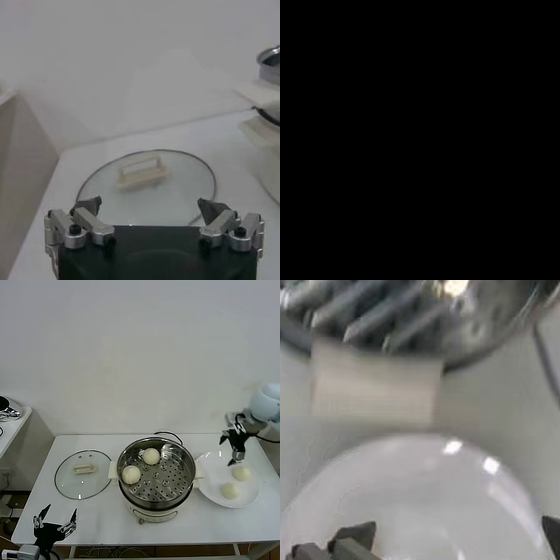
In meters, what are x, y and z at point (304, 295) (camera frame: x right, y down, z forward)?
(-0.087, -0.094, 0.317)

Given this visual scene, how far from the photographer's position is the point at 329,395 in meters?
0.269

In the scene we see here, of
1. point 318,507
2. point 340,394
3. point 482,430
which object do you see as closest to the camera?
point 340,394

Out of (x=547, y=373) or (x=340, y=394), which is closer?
(x=340, y=394)

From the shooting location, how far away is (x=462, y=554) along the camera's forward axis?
470mm

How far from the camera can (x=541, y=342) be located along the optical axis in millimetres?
503

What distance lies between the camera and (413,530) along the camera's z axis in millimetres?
463

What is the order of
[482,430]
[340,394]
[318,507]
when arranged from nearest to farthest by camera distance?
[340,394] < [318,507] < [482,430]

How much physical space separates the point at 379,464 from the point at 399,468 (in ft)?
0.075

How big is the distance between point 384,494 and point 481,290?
0.797 ft

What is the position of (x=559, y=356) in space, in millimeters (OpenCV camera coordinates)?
(175, -80, 505)

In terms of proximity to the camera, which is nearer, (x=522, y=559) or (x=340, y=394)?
(x=340, y=394)

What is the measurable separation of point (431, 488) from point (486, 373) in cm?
15.2

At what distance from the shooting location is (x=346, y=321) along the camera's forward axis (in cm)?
32.1

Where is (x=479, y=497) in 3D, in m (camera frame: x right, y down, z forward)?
(0.071, 0.091, 0.473)

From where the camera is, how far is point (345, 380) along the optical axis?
0.268 metres

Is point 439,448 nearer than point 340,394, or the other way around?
point 340,394

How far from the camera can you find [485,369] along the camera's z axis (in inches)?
19.36

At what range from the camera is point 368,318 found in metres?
0.324

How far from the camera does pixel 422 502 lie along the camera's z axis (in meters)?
0.465

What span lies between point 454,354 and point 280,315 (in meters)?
0.108

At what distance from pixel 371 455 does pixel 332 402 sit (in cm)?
18.6

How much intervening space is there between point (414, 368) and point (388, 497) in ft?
0.740
